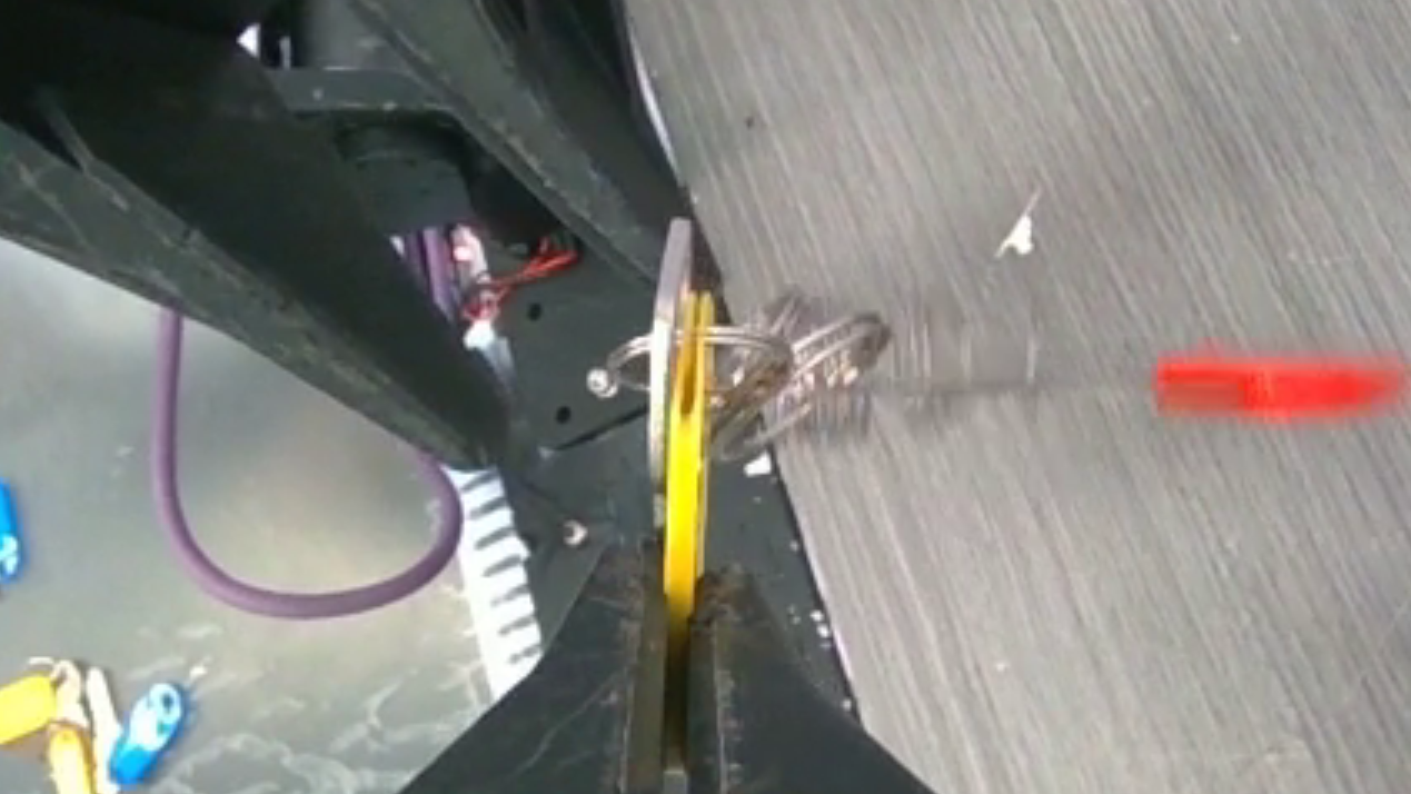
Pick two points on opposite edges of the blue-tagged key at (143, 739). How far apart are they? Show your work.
Actual span ≈ 4.8 cm
Endpoints: (116, 786), (176, 686)
Span in pixels = sqrt((176 - 116)^2 + (786 - 686)^2) = 117 px
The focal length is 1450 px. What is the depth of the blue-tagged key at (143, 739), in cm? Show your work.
Distance from the camera = focal length * actual span / span in pixels = 1450 * 4.8 / 117 = 59.5 cm
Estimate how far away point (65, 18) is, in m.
0.181
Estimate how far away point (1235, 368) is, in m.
0.404
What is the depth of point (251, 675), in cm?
56.1
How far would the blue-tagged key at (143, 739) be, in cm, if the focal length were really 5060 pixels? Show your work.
Distance from the camera = focal length * actual span / span in pixels = 5060 * 4.8 / 117 = 207.6 cm
